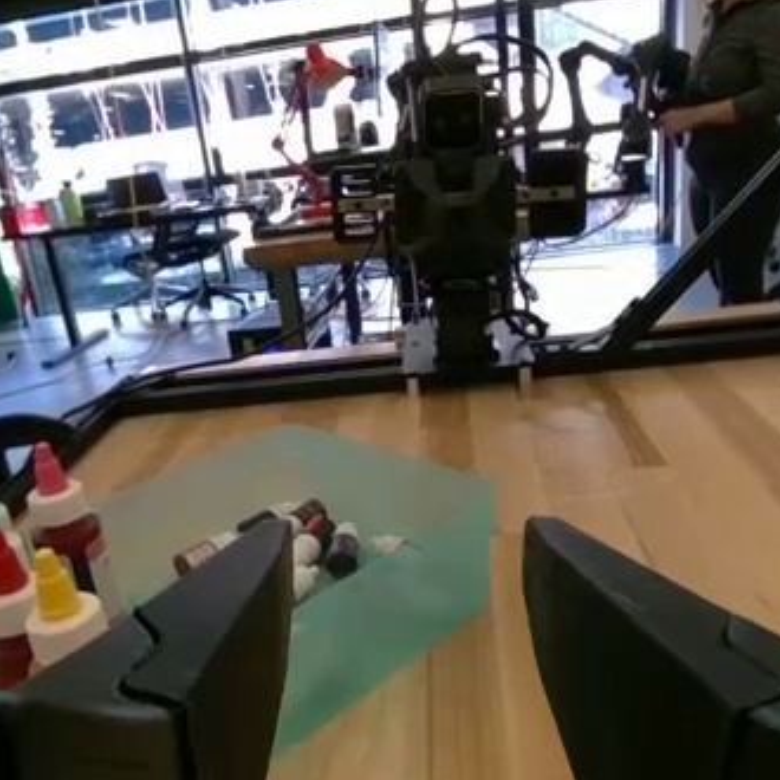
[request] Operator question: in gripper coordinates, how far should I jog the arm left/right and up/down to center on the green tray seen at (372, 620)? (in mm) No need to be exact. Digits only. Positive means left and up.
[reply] (-2, -147)
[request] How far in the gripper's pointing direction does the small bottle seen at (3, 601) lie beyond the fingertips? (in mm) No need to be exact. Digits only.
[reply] 154
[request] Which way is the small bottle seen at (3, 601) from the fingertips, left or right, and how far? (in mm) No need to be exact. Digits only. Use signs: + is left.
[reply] +140
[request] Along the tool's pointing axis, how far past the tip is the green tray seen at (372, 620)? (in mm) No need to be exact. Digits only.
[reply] 200
